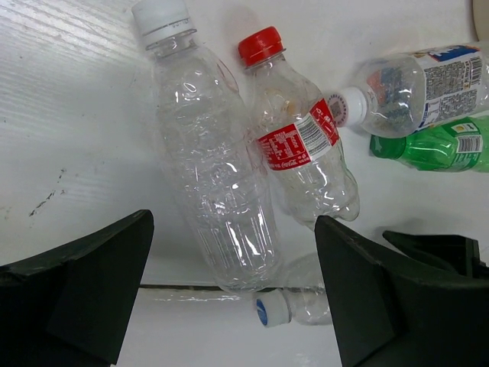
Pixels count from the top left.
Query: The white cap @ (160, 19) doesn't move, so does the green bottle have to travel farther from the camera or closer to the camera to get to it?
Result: closer
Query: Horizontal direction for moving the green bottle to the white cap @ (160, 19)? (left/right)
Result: left
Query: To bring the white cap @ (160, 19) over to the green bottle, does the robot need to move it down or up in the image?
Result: down
